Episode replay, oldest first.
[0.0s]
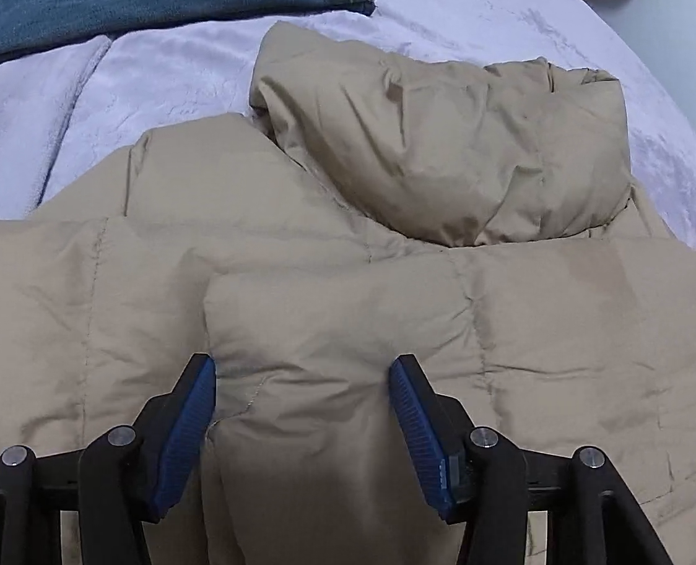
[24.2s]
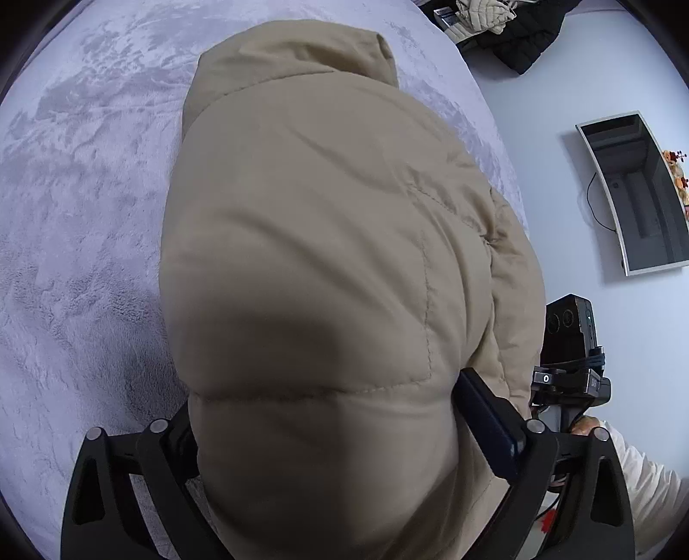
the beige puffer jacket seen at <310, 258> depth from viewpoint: 6.2 cm
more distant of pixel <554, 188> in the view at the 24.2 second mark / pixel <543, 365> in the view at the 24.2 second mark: Pixel <554, 188> in the view at the 24.2 second mark
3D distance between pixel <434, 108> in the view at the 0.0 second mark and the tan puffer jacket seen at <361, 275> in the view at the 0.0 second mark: 8.7 cm
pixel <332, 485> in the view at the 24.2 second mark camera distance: 6.1 cm
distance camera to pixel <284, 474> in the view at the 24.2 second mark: 6.0 cm
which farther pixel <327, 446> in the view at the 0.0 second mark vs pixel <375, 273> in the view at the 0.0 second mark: Pixel <375, 273> in the view at the 0.0 second mark
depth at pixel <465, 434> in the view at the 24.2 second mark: 9.2 cm
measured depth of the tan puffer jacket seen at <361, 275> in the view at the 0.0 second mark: 13.3 cm
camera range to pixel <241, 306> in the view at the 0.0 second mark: 11.6 cm
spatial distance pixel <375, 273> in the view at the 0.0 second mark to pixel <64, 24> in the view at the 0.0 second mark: 31.6 cm
